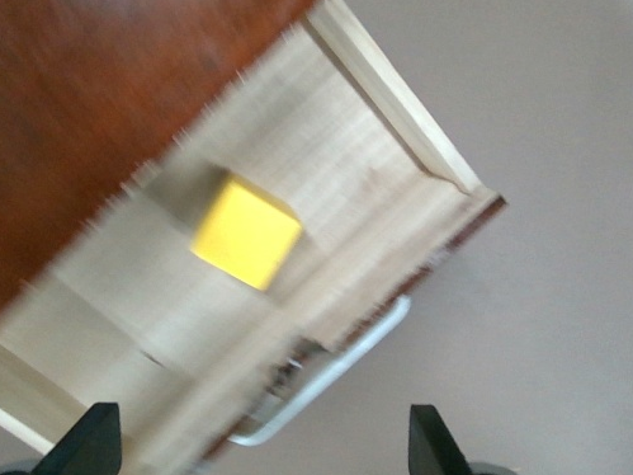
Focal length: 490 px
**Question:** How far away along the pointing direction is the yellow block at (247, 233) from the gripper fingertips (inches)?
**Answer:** 6.4

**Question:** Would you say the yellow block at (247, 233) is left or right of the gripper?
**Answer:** left

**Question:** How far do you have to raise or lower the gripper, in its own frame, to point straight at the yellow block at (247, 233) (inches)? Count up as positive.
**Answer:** 2.2

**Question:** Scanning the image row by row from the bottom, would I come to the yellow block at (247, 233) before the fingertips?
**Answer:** no

